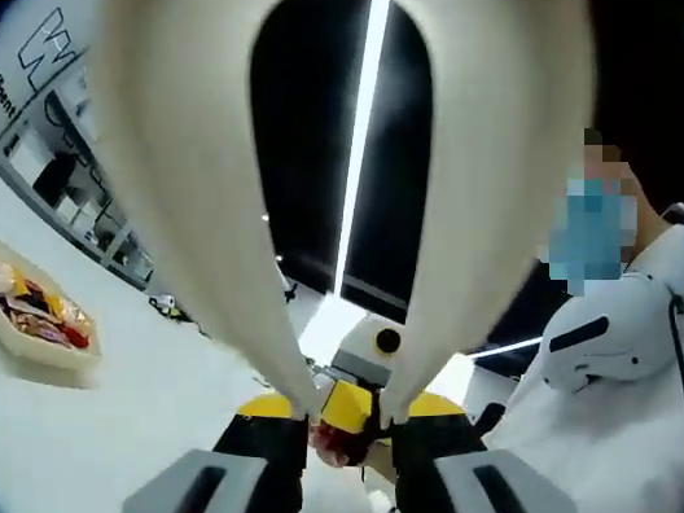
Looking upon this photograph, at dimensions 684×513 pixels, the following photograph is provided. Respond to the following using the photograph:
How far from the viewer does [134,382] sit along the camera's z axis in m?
0.244

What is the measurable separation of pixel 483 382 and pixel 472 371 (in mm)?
395

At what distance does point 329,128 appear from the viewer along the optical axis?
2645mm

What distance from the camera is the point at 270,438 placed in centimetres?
6.8

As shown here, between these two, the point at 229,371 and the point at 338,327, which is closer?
the point at 229,371

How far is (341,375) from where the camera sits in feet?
0.673

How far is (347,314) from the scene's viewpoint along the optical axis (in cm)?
527.1

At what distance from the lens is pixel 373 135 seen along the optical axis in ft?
8.139

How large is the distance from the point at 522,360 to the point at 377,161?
15.569ft

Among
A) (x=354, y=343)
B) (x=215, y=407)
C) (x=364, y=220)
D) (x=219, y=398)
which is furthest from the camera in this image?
(x=364, y=220)

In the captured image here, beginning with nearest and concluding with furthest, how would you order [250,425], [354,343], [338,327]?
[250,425] → [354,343] → [338,327]

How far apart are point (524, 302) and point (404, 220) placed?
226.6 cm

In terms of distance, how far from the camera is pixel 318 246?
4.444 metres

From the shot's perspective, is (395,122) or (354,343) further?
(395,122)

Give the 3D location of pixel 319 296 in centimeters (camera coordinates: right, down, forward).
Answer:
(-46.6, 80.6, 555.8)

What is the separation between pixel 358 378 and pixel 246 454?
174 millimetres

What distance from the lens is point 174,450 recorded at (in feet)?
0.558

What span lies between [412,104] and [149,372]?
244.8 cm

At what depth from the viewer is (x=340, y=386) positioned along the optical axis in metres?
0.136

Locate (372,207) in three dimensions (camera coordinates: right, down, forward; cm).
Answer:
(36.6, -59.1, 327.4)

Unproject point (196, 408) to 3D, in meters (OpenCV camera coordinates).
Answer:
(-0.215, 0.218, 0.312)

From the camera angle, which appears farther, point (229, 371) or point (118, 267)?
point (118, 267)

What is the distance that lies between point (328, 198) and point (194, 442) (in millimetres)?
3391
